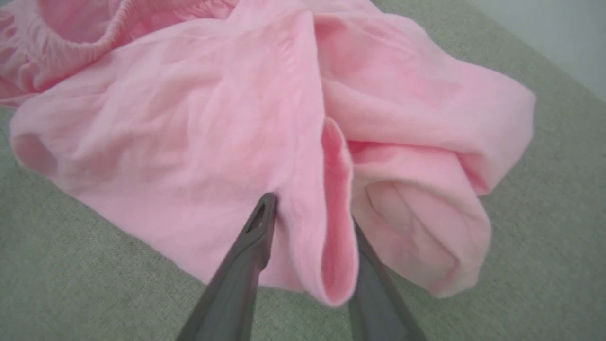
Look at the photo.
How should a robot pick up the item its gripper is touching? Pinch a fold and lift gently
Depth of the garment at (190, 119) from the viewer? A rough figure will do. 13 centimeters
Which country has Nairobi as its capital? Kenya
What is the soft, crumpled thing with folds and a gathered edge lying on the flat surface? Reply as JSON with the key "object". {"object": "piece of fabric, likely a garment"}
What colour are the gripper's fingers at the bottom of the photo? Dark grey
